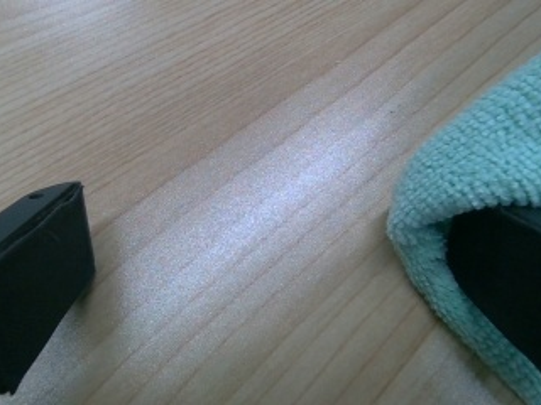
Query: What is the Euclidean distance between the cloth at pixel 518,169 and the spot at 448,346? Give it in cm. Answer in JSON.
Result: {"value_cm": 4.6}
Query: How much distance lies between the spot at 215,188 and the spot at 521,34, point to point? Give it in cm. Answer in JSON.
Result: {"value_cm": 12.7}
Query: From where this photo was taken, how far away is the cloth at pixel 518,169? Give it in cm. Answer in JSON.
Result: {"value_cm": 7.5}
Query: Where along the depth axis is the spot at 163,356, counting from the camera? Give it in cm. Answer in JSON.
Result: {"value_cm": 8.6}
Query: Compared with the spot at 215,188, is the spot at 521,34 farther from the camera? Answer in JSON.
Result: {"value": true}
